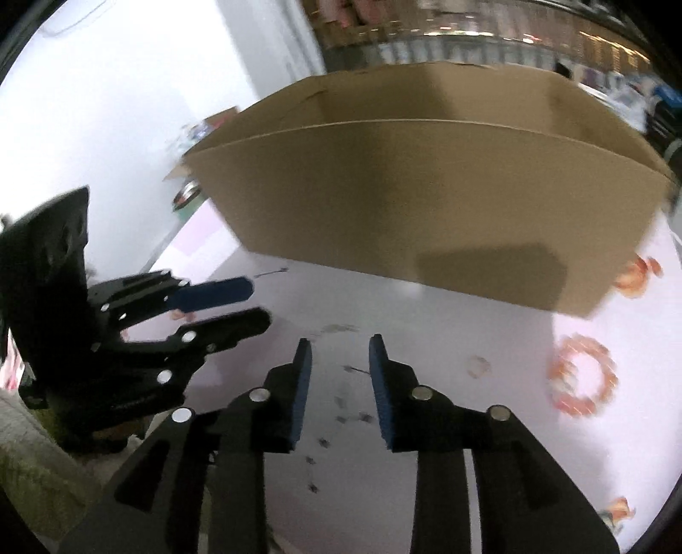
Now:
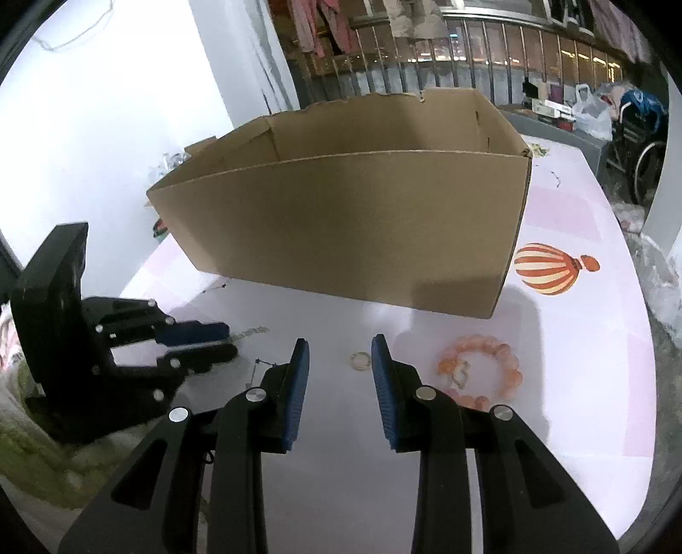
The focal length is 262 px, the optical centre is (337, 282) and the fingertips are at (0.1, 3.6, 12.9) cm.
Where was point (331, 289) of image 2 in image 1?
[400, 272]
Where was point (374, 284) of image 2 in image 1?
[450, 269]
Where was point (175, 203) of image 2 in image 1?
[219, 168]
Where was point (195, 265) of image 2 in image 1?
[242, 243]
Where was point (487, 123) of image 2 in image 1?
[576, 110]
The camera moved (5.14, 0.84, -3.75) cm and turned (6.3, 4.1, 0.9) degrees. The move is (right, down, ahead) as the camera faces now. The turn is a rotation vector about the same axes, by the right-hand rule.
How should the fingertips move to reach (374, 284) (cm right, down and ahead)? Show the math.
Match in image 1: (450, 269)
Lens distortion: too large to triangulate
Depth ≈ 16.9 cm
Right of the camera = (x − centre x) × depth / focal length = (374 − 337) × 16.9 / 262 = 2.4 cm
Down from the camera = (y − centre y) × depth / focal length = (284 − 282) × 16.9 / 262 = 0.1 cm
Offset = (right, down, depth) − fingertips = (2.4, 0.1, 16.9) − (0.1, 3.6, 12.9) = (2.3, -3.5, 4.0) cm
Between the fingers? no
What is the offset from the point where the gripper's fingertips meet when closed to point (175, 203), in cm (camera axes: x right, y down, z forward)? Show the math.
Match in image 1: (219, 168)
Lens distortion: too large to triangulate
Depth ≈ 18.4 cm
Right of the camera ≈ -13.8 cm
Down from the camera ≈ -6.6 cm
Offset = (right, down, depth) − fingertips = (-13.8, -6.6, 18.4) − (0.1, 3.6, 12.9) = (-13.9, -10.2, 5.5) cm
Between the fingers? no
